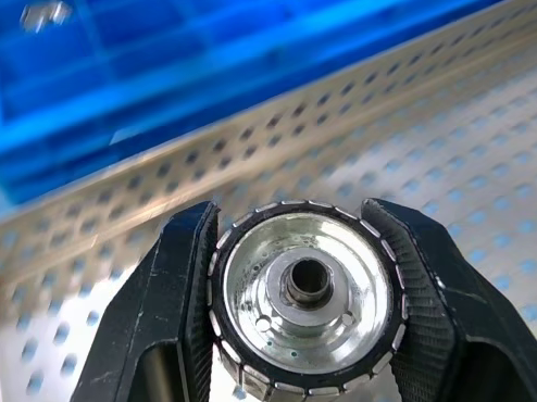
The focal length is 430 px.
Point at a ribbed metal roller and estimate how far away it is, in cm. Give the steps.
Position in the image: (307, 300)
Endpoints: (280, 202), (332, 398)
Span in the image = sqrt((332 - 280)^2 + (398 - 202)^2) = 203 px
True span ≈ 3.5 cm
Distance = focal length * true span / span in the image = 430 * 3.5 / 203 = 7.4 cm
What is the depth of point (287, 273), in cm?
7.4
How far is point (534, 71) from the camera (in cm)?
23.9
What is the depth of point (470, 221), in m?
0.192
